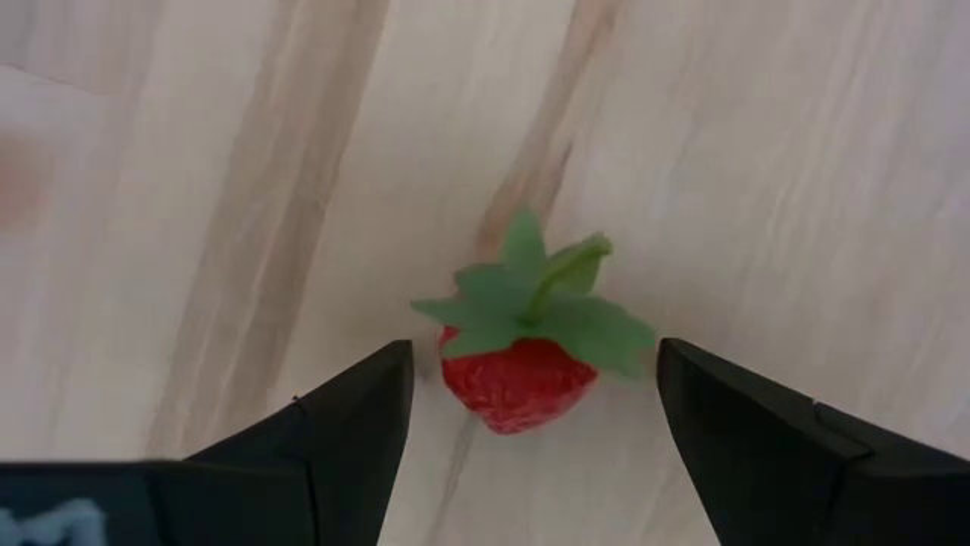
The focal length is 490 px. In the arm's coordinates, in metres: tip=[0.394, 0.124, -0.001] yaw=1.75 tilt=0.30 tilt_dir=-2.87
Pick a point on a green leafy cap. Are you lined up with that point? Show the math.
Green leafy cap: pixel (523, 298)
Where the gripper would land: (534, 358)
Offset right in the image ≈ -0.003 m
Offset up in the image ≈ 0.016 m
Image right, in the arm's axes = (cos(yaw), sin(yaw)) = (cos(1.75), sin(1.75)) = (-0.178, 0.984)
Image up, in the arm's axes = (-sin(yaw), cos(yaw)) = (-0.984, -0.178)
Move = offset right * image right + offset up * image up = -0.003 * (-0.178, 0.984) + 0.016 * (-0.984, -0.178) = (-0.015, -0.006) m
Target = tip + move = (0.394, 0.124) + (-0.015, -0.006) = (0.379, 0.118) m
Length of the move = sqrt((-0.015)^2 + (-0.006)^2) = 0.016 m
Lined up (within 0.02 m)? 0.016 < 0.02, so yes
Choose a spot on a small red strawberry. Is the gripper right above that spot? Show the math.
Small red strawberry: pixel (534, 335)
Where the gripper would land: (534, 358)
Offset right in the image ≈ -0.001 m
Offset up in the image ≈ 0.010 m
Image right, in the arm's axes = (cos(yaw), sin(yaw)) = (cos(1.75), sin(1.75)) = (-0.178, 0.984)
Image up, in the arm's axes = (-sin(yaw), cos(yaw)) = (-0.984, -0.178)
Move = offset right * image right + offset up * image up = -0.001 * (-0.178, 0.984) + 0.010 * (-0.984, -0.178) = (-0.010, -0.003) m
Target = tip + move = (0.394, 0.124) + (-0.010, -0.003) = (0.384, 0.121) m
Length of the move = sqrt((-0.010)^2 + (-0.003)^2) = 0.010 m
Lined up (within 0.02 m)? 0.010 < 0.02, so yes
